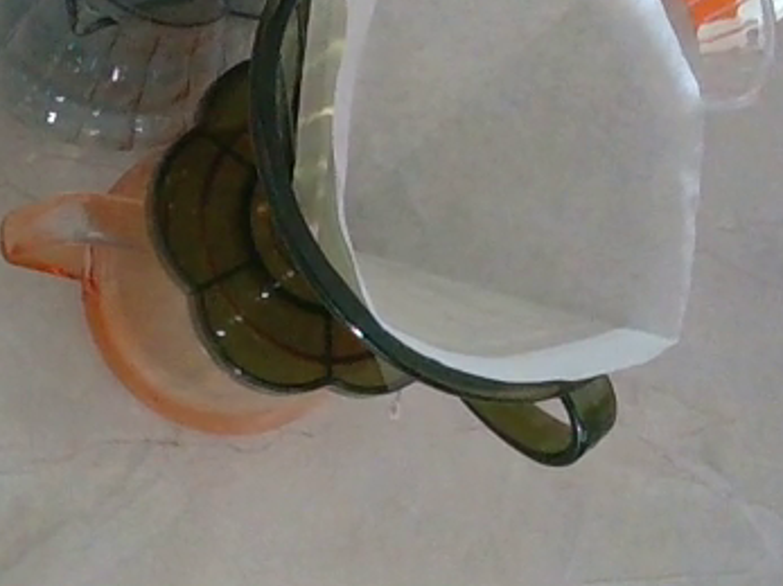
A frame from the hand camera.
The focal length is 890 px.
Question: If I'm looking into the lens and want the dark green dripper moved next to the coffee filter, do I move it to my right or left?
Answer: left

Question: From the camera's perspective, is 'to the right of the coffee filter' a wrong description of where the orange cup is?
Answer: yes

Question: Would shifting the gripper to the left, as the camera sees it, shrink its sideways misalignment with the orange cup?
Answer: yes

